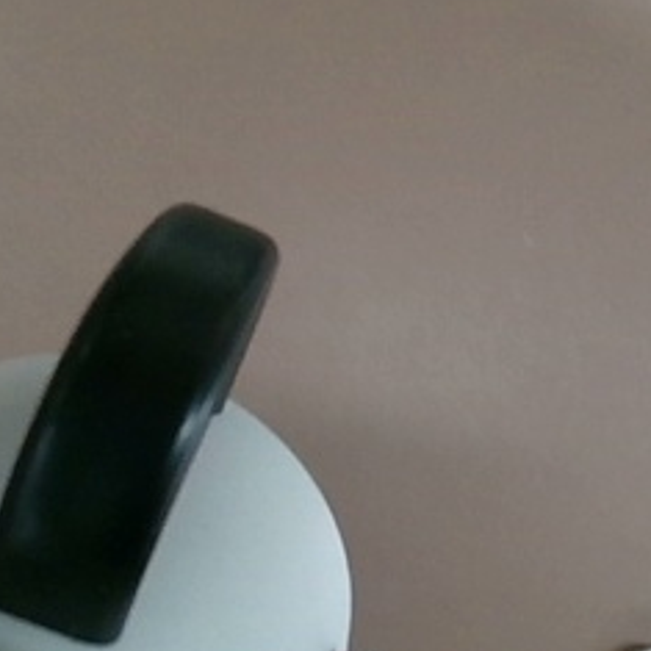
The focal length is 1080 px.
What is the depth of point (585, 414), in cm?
57.8
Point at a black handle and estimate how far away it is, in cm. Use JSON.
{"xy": [142, 378], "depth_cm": 10.9}
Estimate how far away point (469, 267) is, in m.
0.537
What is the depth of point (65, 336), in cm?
44.5
